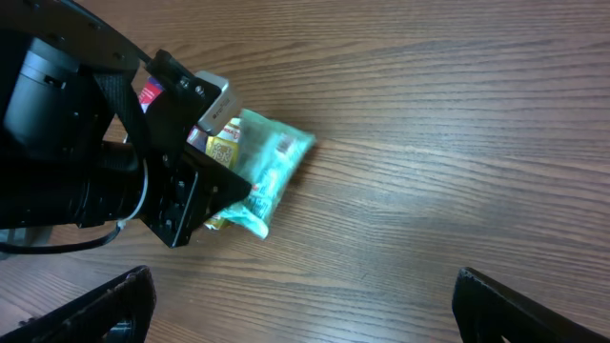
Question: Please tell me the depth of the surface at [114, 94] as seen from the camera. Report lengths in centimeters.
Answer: About 15.2 cm.

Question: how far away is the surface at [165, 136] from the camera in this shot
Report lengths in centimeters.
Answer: About 22.9 cm.

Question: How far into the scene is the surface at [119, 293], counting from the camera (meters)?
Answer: About 0.078 m.

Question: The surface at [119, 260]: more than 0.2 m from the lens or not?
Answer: Yes.

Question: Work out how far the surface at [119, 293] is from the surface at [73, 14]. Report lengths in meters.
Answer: About 0.154 m.

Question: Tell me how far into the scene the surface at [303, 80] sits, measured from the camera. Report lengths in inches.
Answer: About 15.4 in.

